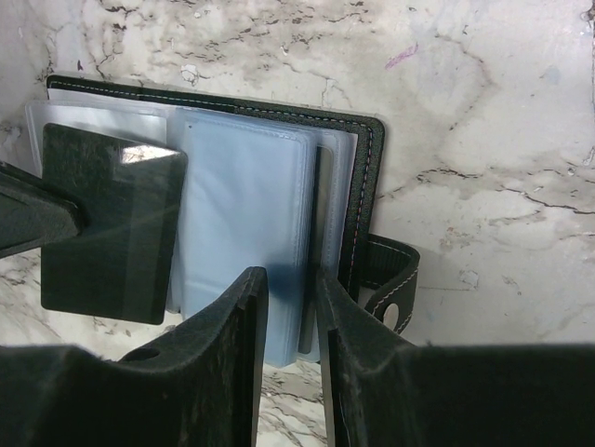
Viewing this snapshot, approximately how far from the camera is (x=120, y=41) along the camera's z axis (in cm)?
16.9

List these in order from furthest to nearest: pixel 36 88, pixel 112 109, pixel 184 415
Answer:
pixel 36 88 → pixel 112 109 → pixel 184 415

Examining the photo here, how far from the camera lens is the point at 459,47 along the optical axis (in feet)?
0.386

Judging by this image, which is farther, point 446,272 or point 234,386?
point 446,272

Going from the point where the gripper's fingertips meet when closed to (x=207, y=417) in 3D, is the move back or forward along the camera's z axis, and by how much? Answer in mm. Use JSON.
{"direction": "back", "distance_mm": 86}

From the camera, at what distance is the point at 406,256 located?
0.455 ft

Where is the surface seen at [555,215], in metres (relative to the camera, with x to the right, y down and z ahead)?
(0.078, -0.002, 0.120)

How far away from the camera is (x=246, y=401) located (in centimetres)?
9.8

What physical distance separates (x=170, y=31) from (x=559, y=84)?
0.446 ft

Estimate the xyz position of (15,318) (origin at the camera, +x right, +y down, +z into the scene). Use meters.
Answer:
(-0.194, 0.066, 0.278)

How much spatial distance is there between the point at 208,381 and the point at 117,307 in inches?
5.39

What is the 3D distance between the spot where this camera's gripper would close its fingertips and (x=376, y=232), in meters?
0.035

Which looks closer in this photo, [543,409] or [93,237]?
[543,409]

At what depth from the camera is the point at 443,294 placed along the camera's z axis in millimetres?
143

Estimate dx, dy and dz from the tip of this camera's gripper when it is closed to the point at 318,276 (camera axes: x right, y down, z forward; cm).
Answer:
(1.0, -0.2, -1.3)

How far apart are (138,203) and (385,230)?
0.323ft

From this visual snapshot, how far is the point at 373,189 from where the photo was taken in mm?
139

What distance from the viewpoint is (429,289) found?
0.474 feet

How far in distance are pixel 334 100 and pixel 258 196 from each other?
0.141 ft

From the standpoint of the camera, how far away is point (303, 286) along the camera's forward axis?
152mm

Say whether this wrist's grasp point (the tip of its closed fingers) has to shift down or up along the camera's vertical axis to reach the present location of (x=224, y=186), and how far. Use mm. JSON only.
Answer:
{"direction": "up", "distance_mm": 34}

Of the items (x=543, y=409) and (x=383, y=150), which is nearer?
(x=543, y=409)

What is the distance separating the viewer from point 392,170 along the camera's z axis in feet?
0.450

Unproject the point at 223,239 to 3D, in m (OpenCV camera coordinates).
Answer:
(-0.029, 0.006, 0.160)

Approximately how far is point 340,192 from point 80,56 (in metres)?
0.135

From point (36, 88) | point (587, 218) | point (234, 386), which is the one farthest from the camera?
point (36, 88)

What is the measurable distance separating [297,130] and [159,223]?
0.072 metres
